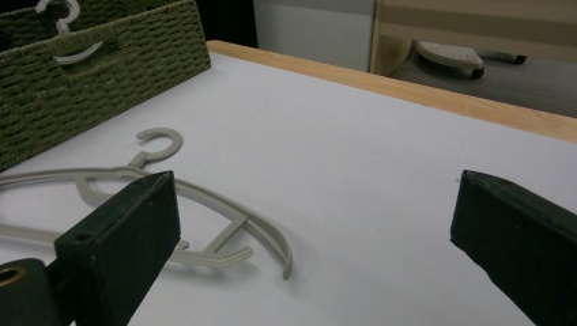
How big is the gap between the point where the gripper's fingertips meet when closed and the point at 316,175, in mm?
208

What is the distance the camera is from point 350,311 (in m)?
0.211

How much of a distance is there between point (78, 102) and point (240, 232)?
1.036ft

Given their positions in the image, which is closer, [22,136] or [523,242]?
[523,242]

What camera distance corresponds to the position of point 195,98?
471 mm

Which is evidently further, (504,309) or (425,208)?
(425,208)

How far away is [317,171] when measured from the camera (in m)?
0.323

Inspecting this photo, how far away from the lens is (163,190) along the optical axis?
0.263 feet

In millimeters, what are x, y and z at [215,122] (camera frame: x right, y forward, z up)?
(-101, 412, 55)

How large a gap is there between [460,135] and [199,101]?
14.46 inches

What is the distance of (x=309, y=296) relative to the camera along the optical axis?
0.728ft

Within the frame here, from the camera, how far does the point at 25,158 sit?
1.245 feet

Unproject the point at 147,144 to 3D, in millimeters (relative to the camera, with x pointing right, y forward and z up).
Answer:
(-184, 387, 24)

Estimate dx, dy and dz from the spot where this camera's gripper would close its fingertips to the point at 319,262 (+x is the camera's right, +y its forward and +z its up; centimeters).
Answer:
(1.7, 13.0, -7.6)

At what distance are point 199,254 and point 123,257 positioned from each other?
0.600 ft

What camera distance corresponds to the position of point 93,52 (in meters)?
0.400

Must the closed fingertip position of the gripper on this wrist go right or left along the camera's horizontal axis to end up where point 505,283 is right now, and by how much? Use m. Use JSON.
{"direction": "right", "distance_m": 0.047}

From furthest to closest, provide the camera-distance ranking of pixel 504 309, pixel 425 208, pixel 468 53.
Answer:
pixel 468 53 > pixel 425 208 > pixel 504 309

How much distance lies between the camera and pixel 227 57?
585 mm

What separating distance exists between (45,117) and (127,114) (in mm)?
99

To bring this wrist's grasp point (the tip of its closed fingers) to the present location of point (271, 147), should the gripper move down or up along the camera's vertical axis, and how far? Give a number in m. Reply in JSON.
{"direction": "up", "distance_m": 0.025}

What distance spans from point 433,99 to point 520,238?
0.423m

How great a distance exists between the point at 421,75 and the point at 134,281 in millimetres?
1903

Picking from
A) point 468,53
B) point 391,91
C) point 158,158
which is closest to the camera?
point 158,158

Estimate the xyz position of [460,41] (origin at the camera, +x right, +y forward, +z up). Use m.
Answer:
(0.739, 1.257, 0.520)

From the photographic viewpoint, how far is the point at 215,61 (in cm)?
57.5

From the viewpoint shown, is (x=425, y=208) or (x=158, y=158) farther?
(x=158, y=158)
